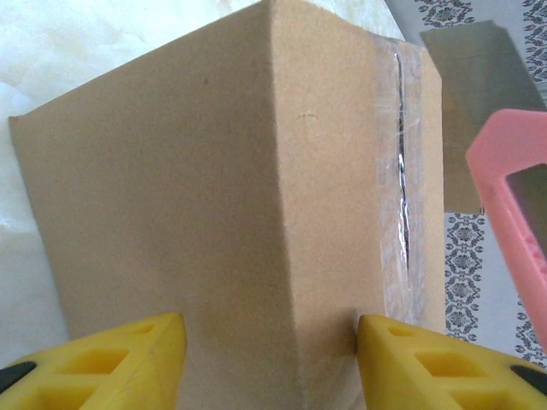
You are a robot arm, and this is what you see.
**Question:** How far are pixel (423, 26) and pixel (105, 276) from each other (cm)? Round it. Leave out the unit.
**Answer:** 65

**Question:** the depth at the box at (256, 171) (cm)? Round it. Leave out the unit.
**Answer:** 7

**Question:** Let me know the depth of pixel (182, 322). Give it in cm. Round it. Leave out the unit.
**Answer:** 9

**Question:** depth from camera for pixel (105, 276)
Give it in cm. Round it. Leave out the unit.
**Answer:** 13

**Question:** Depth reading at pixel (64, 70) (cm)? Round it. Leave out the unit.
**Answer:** 18

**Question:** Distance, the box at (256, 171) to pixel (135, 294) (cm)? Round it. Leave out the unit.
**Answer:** 7

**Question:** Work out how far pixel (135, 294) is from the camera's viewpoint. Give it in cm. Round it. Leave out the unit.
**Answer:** 12

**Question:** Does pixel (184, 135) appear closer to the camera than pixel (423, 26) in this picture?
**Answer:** Yes

